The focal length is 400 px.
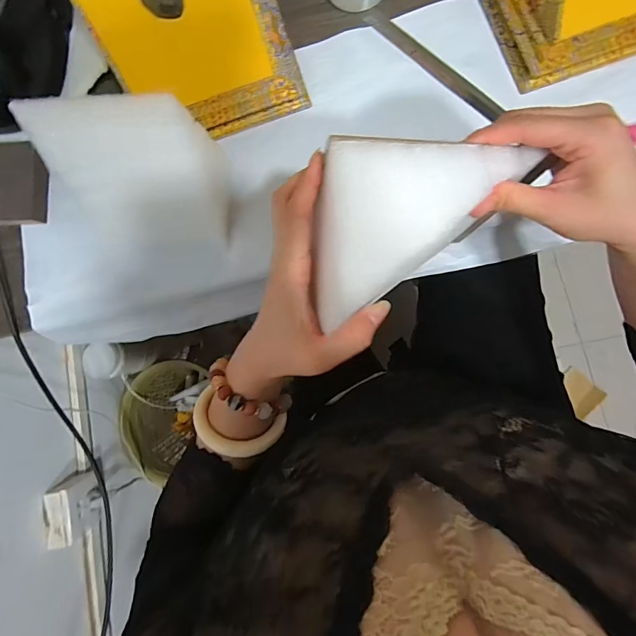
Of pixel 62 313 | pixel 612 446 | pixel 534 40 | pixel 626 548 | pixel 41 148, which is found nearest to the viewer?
pixel 626 548

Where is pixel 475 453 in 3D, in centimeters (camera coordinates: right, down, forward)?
(10.3, 8.4, 29.0)

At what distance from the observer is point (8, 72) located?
1.369 feet

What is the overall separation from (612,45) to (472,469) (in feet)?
1.449

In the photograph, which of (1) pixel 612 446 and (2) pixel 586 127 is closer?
(2) pixel 586 127

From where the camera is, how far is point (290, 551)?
26.0 centimetres

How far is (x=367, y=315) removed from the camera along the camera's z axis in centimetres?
26.5

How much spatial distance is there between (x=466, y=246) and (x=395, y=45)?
0.829ft

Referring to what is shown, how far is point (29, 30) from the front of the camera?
0.418m

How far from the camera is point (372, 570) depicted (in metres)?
0.239

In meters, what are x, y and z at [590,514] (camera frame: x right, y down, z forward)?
(0.149, 0.103, 0.251)

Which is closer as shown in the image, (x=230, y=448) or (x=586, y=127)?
(x=586, y=127)

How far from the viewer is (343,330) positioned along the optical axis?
261 mm

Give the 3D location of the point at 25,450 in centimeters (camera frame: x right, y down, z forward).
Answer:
(-47.7, 20.5, 68.1)

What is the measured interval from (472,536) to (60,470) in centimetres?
76.5

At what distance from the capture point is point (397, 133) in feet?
1.442

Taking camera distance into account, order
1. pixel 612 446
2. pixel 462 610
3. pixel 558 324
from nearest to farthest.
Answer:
pixel 462 610 → pixel 612 446 → pixel 558 324

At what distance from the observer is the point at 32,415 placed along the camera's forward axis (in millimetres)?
695

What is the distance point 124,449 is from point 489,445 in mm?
864

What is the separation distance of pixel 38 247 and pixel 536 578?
557mm

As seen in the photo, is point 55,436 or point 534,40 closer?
point 534,40

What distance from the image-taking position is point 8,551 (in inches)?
25.08

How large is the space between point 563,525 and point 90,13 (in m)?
0.523
